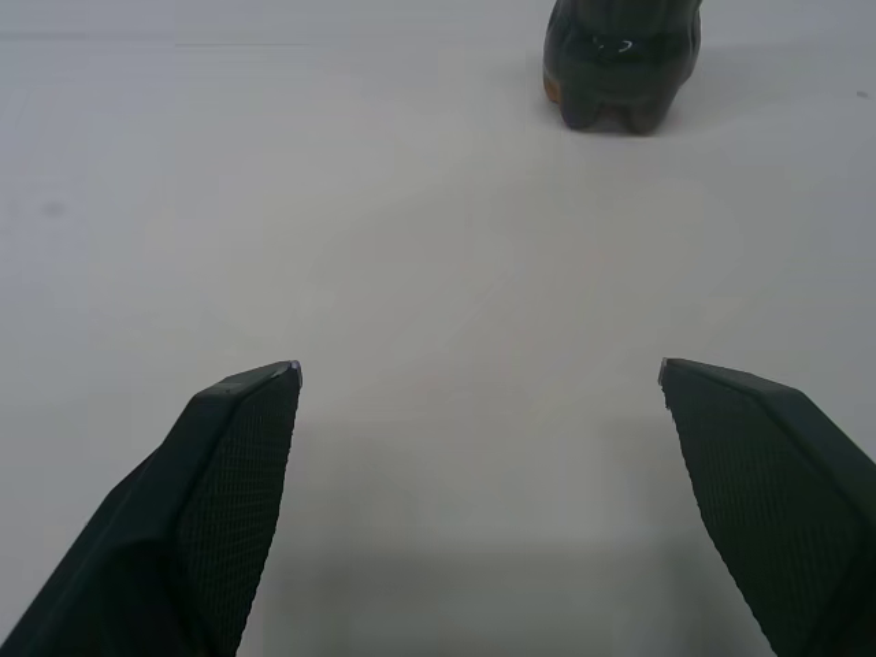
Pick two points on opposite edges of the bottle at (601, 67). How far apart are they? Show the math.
Actual size ≈ 5.0 cm
Opposite edges: (544, 67), (693, 67)
Apparent size = 693 - 544 = 149 px
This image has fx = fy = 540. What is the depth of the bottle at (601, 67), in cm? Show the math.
Distance = focal length · actual size / apparent size = 540 · 5.0 / 149 = 18.1 cm
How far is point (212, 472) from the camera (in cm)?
6.4
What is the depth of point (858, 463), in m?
0.062
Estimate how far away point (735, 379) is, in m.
0.081
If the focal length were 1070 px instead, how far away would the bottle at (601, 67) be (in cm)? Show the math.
Distance = focal length · actual size / apparent size = 1070 · 5.0 / 149 = 35.9 cm
